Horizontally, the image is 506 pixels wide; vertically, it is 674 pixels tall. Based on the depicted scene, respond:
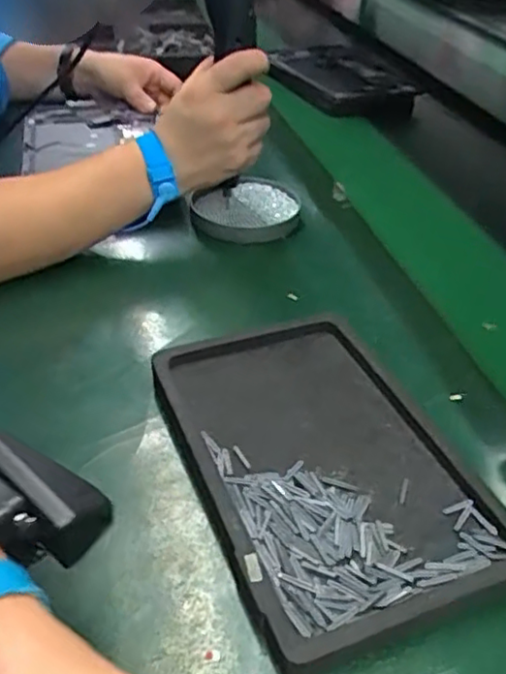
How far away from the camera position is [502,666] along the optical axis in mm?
312

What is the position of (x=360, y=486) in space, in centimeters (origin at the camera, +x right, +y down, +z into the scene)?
(6.5, 9.1, 38.3)

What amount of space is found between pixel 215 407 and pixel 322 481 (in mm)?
91

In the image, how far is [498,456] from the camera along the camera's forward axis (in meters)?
0.426

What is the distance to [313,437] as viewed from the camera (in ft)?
1.371

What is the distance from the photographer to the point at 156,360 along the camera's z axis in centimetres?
45.4

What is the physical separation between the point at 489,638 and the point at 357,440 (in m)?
0.142

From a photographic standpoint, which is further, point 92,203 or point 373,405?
point 92,203

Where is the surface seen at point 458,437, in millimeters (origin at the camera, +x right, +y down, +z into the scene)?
(144, 70, 440)

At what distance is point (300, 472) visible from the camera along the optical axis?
0.390 meters

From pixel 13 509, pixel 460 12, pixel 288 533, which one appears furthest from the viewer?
pixel 460 12

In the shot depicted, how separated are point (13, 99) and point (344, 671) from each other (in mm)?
861

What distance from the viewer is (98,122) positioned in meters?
0.794

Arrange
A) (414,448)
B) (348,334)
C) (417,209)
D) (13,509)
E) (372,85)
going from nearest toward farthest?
1. (13,509)
2. (414,448)
3. (348,334)
4. (417,209)
5. (372,85)

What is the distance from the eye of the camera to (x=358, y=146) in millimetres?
842

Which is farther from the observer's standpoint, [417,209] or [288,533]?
[417,209]

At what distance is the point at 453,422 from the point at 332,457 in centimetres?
10.3

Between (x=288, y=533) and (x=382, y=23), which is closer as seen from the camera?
(x=288, y=533)

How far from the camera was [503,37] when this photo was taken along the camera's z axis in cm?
134.7

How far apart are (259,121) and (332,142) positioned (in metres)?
0.288

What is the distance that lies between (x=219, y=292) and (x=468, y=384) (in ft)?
0.767

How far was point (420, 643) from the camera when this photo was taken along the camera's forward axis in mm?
311

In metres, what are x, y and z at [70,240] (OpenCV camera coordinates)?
(-0.166, -0.087, 0.594)
